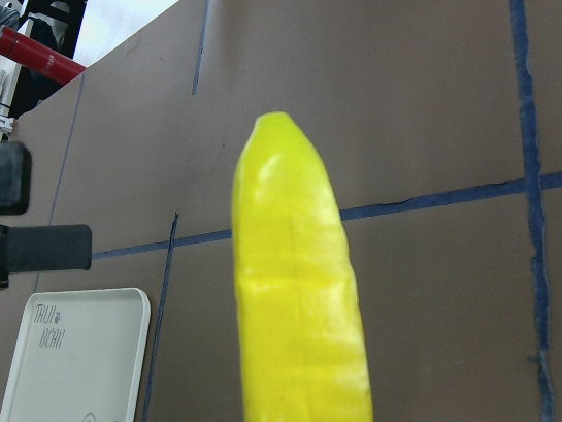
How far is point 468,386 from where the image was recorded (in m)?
0.306

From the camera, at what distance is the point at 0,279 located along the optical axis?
20.4cm

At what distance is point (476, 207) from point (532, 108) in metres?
0.075

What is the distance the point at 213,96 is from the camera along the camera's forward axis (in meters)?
0.601

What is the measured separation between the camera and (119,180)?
2.356 ft

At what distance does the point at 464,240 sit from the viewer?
0.334 metres

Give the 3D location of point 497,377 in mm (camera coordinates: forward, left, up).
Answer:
(296, -134, -103)

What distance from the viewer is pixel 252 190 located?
0.414 feet

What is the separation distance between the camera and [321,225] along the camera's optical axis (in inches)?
4.90

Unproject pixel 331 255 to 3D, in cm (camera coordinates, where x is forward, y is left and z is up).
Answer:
(12.3, -1.3, -1.1)

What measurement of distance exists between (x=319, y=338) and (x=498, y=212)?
250mm

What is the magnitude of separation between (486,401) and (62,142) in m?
0.884

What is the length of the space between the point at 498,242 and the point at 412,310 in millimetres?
75

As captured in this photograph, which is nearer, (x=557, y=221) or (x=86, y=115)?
(x=557, y=221)

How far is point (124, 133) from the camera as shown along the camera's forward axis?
0.751 m

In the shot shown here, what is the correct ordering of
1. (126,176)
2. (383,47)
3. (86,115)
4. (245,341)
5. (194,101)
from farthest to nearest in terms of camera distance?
(86,115)
(126,176)
(194,101)
(383,47)
(245,341)

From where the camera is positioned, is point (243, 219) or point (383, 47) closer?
point (243, 219)

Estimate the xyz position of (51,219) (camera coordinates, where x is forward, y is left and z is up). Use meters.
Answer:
(0.866, 0.426, -0.015)

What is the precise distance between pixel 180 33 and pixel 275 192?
0.656 m

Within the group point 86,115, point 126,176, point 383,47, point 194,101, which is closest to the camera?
point 383,47

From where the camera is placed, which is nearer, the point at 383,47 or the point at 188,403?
the point at 383,47

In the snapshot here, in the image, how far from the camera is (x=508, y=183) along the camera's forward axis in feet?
1.064

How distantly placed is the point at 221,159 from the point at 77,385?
0.369 metres
